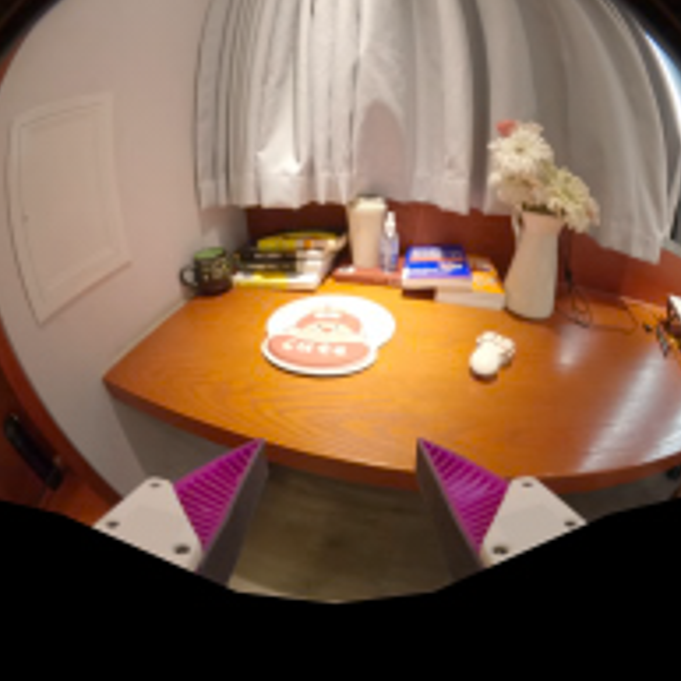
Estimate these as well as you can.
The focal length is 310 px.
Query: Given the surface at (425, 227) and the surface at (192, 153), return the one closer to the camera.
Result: the surface at (192, 153)
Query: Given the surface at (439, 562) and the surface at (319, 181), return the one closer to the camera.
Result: the surface at (319, 181)
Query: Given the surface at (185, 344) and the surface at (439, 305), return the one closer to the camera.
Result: the surface at (185, 344)
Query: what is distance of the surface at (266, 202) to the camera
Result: 57 centimetres
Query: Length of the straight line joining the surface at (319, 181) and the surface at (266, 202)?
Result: 12 centimetres
